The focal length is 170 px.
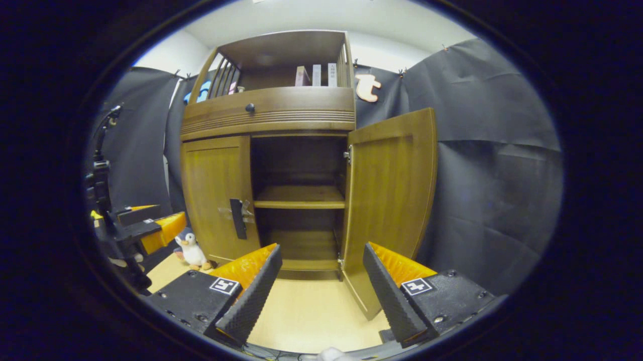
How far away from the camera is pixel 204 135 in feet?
1.214

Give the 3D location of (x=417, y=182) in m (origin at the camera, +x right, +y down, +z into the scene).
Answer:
(0.120, -0.002, 0.178)

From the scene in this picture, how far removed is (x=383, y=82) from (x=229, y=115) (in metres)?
1.119

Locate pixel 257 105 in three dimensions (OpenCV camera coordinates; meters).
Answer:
(-0.185, -0.254, 0.375)

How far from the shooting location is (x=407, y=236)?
19.2 centimetres

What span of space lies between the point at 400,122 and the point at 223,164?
45.0 cm

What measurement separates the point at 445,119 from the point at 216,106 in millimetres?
1033

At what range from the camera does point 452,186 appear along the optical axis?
0.606 m

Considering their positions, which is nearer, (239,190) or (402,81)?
(239,190)

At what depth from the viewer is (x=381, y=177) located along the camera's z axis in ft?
0.893

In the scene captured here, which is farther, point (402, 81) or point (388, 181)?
point (402, 81)

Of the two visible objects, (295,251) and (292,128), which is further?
(295,251)

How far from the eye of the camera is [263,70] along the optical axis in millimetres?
690

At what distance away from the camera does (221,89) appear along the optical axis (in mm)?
504

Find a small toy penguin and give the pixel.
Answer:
(190,250)

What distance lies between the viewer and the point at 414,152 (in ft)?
0.587

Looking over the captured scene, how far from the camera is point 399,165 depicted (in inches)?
8.45

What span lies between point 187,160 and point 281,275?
61.6 centimetres
